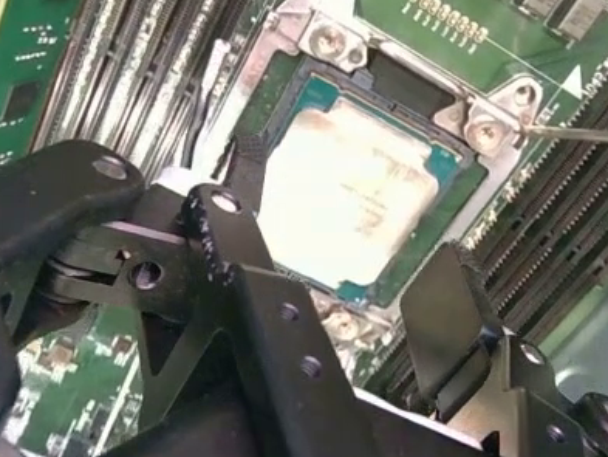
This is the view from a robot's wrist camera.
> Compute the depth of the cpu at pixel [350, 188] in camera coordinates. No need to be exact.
About 16 centimeters.
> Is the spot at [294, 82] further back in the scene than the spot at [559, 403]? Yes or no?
Yes.
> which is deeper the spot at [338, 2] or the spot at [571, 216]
The spot at [571, 216].
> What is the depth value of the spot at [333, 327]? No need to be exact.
About 18 centimeters.
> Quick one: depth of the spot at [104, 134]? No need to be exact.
About 16 centimeters.
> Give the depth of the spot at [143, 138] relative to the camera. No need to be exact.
About 16 centimeters.
